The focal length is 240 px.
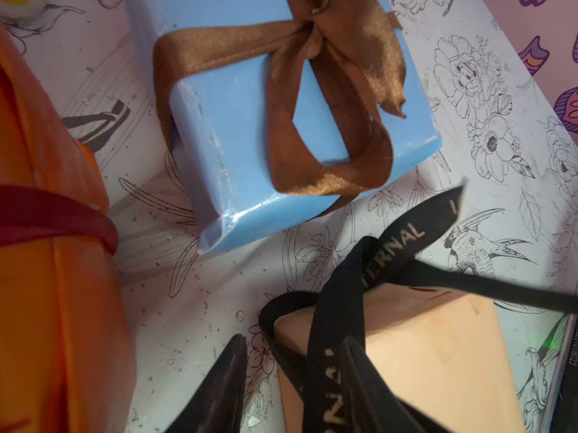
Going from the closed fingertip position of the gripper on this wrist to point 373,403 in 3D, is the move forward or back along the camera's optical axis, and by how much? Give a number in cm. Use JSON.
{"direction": "back", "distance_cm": 2.7}

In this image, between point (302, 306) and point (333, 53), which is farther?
point (302, 306)

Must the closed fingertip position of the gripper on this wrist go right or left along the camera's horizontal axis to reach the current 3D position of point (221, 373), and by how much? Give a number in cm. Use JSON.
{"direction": "left", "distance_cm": 2.1}

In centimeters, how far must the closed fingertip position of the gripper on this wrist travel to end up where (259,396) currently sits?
8.3

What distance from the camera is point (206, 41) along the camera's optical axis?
3.55 inches

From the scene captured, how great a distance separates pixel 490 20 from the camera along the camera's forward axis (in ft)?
1.079

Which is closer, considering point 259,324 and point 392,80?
point 392,80

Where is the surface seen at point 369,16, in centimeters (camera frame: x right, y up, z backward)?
(3.3, 7.6, -9.6)

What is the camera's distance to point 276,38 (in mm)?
101

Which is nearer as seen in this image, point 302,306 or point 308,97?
point 308,97

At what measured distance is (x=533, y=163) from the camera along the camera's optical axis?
305mm

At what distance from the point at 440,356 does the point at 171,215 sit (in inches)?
6.65

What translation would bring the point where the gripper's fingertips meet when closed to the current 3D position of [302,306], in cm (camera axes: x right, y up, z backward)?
(0.7, -0.9, -7.3)

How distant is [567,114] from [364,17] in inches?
19.92

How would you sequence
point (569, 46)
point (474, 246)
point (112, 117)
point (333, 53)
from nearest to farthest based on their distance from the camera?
point (333, 53), point (112, 117), point (474, 246), point (569, 46)

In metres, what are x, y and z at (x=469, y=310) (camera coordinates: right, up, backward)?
(0.106, -0.051, -0.140)

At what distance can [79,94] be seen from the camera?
14.6 cm

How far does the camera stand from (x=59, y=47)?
0.478 feet

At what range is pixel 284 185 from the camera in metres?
0.090

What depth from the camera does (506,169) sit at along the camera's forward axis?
283 millimetres

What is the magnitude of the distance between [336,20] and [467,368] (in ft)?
0.583

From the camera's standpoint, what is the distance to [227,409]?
6.4cm

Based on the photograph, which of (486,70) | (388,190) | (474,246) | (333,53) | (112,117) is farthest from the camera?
(486,70)

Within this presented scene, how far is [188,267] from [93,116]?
101 millimetres

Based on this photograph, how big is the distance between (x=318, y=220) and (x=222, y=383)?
13.5 centimetres

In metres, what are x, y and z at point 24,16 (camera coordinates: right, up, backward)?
(-0.149, 0.106, -0.139)

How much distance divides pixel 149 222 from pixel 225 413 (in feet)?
0.384
